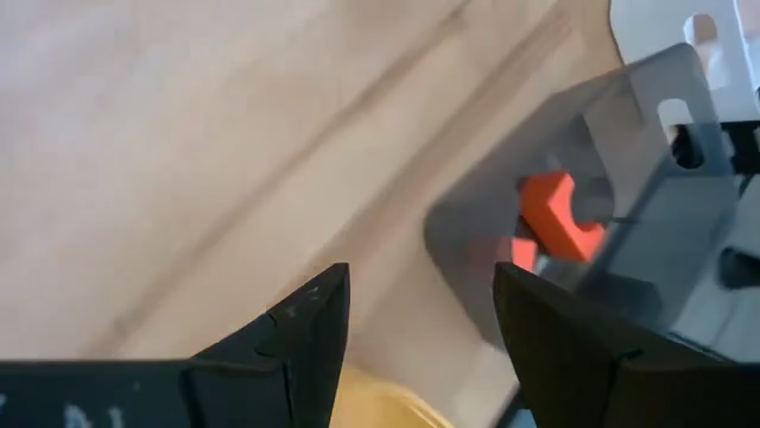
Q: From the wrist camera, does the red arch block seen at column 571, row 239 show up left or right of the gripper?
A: From what I can see, right.
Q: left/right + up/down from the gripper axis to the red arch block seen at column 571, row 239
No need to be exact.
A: Move 11 cm to the right and 4 cm down.
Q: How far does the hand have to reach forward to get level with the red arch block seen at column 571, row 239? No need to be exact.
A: 13 cm or so.
